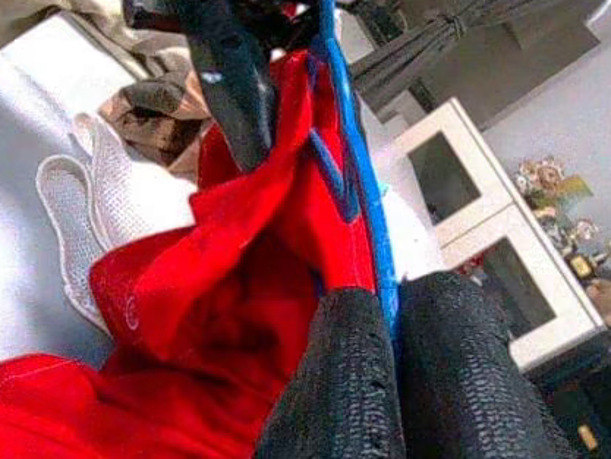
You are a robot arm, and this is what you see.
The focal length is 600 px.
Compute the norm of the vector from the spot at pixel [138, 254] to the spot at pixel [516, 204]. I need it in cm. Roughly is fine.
128 cm.

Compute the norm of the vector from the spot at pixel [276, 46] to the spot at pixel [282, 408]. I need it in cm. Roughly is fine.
20 cm.

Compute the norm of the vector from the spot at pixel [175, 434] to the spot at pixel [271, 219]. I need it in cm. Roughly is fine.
9 cm.

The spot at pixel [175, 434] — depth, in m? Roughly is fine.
0.21 m.

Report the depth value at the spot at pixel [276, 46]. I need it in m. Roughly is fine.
0.25 m.

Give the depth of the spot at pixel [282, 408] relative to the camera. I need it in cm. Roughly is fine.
7 cm.

